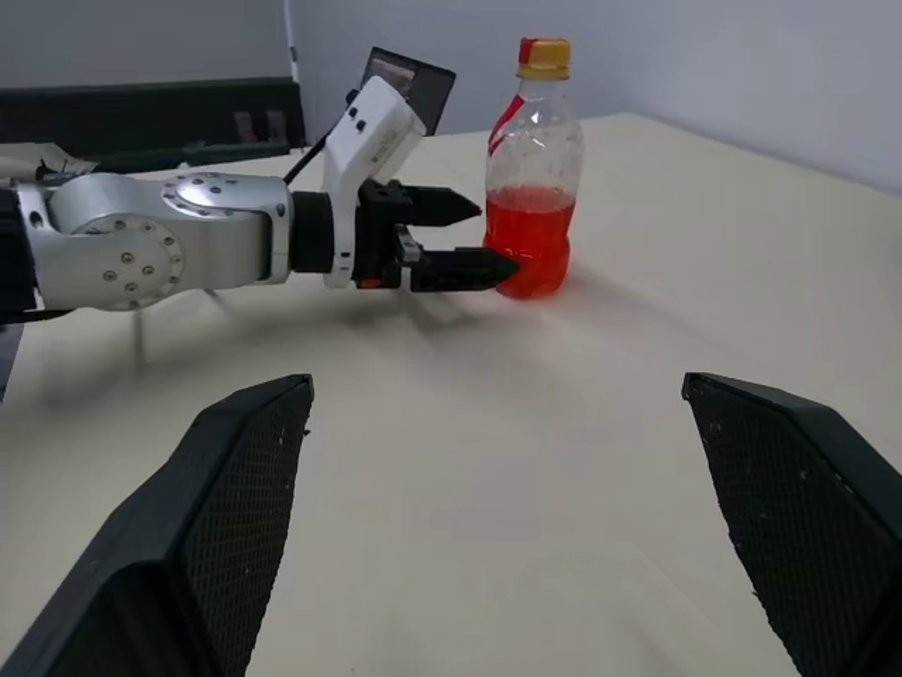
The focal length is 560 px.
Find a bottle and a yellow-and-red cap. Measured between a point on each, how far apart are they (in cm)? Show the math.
Bottle: pixel (533, 168), depth: about 33.1 cm
Yellow-and-red cap: pixel (543, 57), depth: about 31.0 cm
Offset across the image: about 5.7 cm
Depth offset = 33.1 - 31.0 = 2.1 cm
Distance = sqrt(offset across the image^2 + depth offset^2) = sqrt(5.7^2 + 2.1^2) = 6.1 cm
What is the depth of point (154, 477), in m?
0.065
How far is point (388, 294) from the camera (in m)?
0.387
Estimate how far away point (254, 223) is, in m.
0.291
